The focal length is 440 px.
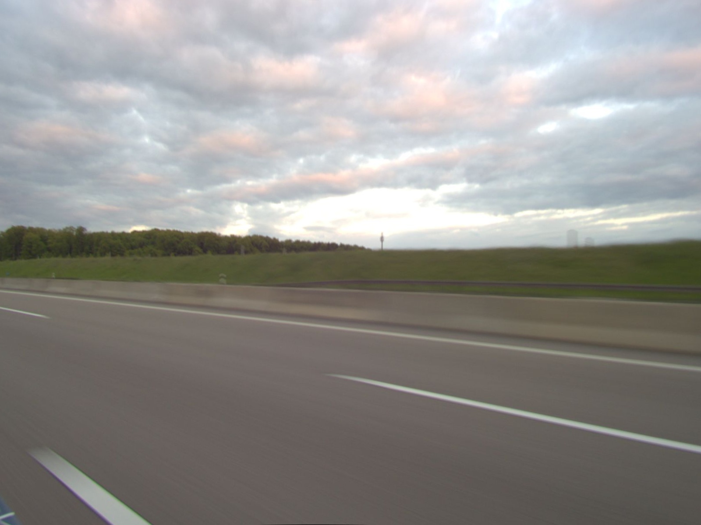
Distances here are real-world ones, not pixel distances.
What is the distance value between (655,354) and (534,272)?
24.7 metres

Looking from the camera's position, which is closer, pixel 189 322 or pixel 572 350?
pixel 572 350

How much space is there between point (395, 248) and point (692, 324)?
34.1m

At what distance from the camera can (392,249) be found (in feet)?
137

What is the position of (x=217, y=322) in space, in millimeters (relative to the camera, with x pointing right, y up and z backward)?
(-3641, -1600, -11720)

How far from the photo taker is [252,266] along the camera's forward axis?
50395 mm

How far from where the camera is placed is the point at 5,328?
10.6m

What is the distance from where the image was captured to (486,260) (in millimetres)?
34556

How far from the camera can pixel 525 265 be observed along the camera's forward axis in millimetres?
32423

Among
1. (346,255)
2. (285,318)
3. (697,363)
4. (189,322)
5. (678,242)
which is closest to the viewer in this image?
(697,363)

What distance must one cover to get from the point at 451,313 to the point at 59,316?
12.1 meters

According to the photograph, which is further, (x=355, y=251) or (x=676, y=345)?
(x=355, y=251)

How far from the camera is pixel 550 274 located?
3035 centimetres

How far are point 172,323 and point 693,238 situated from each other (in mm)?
31233

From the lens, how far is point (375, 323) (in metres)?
11.3

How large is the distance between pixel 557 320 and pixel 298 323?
5967 millimetres

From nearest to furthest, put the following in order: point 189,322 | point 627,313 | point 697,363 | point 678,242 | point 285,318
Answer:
point 697,363 < point 627,313 < point 189,322 < point 285,318 < point 678,242

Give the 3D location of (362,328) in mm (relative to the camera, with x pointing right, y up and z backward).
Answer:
(272, -1558, -10718)

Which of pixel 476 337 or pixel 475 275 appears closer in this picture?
pixel 476 337

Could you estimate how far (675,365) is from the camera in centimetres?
668

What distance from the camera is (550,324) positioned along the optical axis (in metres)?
9.03

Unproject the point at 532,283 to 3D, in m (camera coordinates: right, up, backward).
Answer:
(12.11, -1.34, -30.31)

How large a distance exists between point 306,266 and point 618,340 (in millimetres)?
38206
